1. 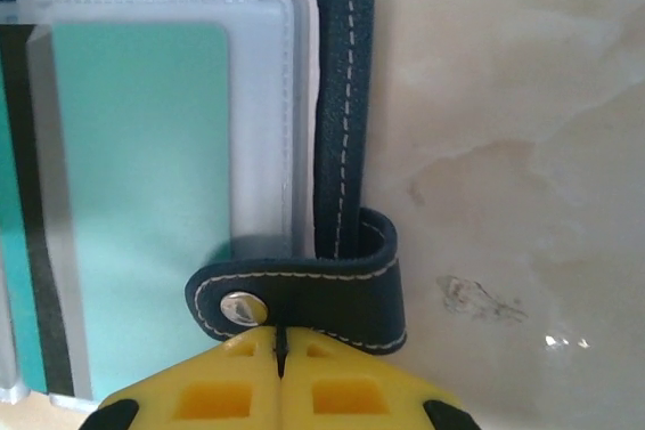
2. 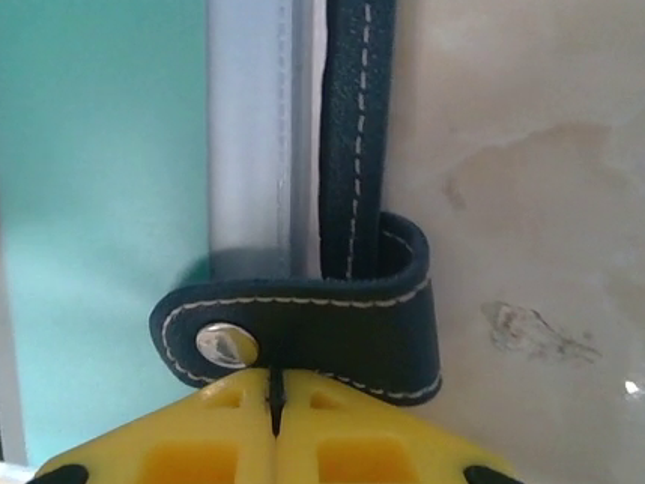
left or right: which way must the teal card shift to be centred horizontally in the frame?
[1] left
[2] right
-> 2
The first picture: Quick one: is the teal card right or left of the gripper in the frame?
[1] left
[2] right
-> 1
